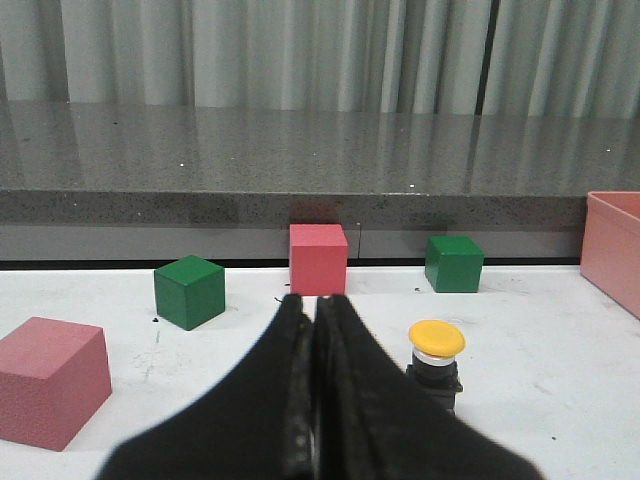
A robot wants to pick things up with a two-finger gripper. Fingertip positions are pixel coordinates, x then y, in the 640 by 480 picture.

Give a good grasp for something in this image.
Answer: [[390, 359], [476, 378]]

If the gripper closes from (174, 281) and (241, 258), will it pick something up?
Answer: No

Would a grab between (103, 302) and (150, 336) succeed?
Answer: No

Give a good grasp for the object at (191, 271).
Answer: [[148, 299], [230, 290]]

